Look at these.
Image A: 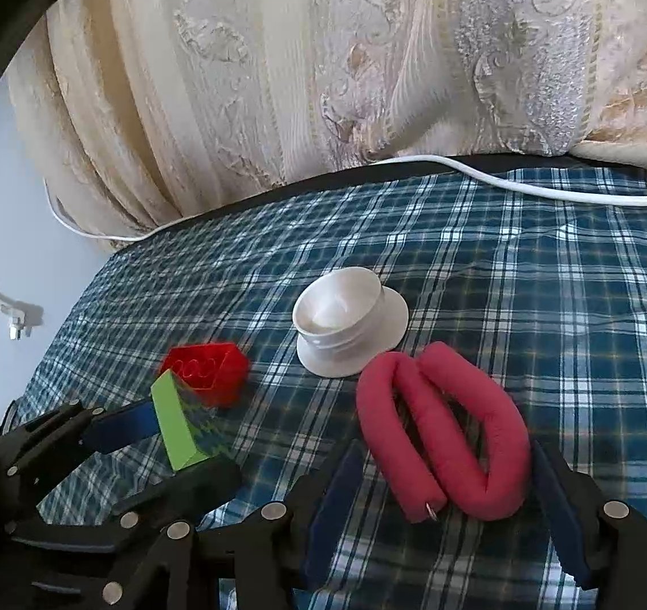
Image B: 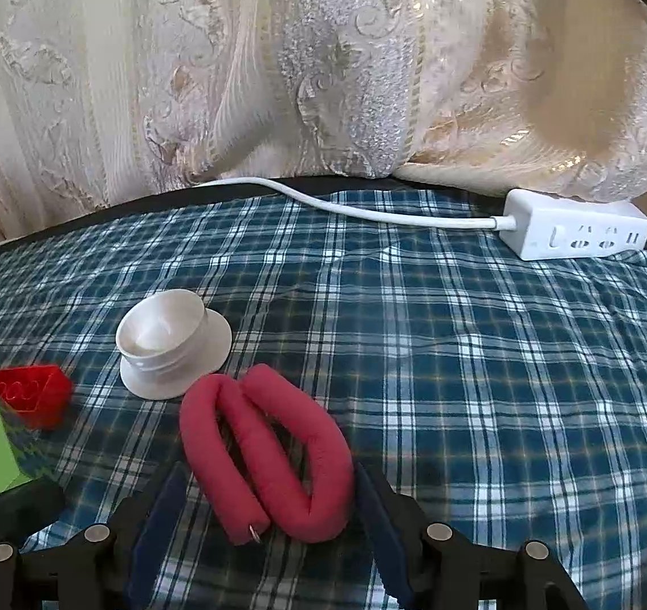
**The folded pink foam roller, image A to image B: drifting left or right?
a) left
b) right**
a) left

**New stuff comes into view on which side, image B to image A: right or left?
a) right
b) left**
b) left

